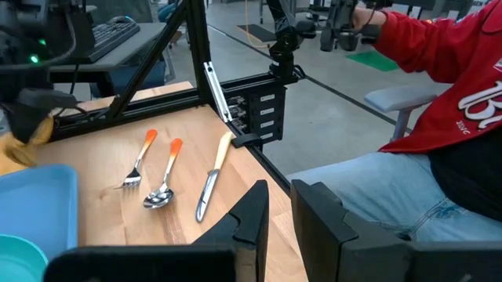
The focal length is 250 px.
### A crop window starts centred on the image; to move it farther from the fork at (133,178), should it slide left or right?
right

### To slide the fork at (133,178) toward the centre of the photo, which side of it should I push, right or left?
left

